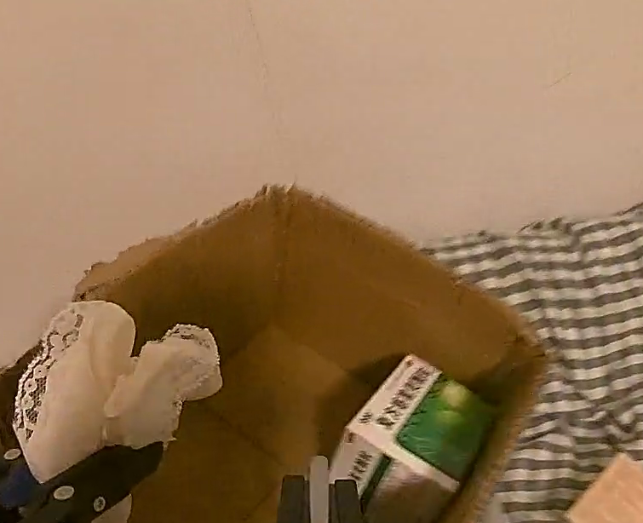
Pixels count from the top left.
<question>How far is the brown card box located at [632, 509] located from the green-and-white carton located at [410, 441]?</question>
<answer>approx. 199 mm</answer>
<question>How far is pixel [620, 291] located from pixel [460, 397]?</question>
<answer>approx. 256 mm</answer>
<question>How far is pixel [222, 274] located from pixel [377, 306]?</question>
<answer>approx. 119 mm</answer>
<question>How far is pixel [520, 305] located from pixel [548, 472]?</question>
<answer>approx. 166 mm</answer>
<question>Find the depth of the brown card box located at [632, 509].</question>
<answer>approx. 318 mm</answer>
